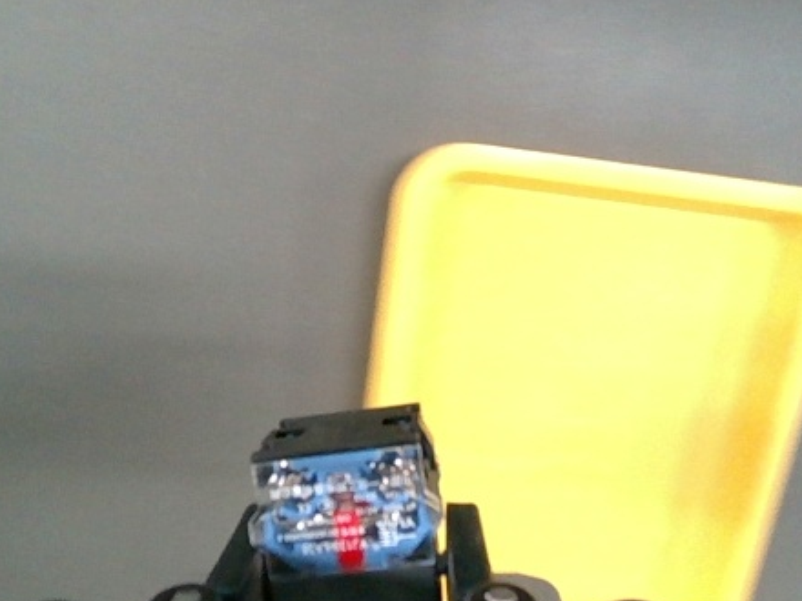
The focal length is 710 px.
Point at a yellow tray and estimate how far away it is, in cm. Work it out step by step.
Position in the image: (604, 330)
Edges: (373, 339), (800, 426)
Apparent size = sqrt((800 - 373)^2 + (426 - 339)^2) = 436 px
Physical size: about 27.1 cm
Distance from the camera = focal length * physical size / apparent size = 710 * 27.1 / 436 = 44.1 cm
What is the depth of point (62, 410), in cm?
43.3
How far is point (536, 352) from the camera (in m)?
0.440
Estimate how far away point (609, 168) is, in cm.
39.1
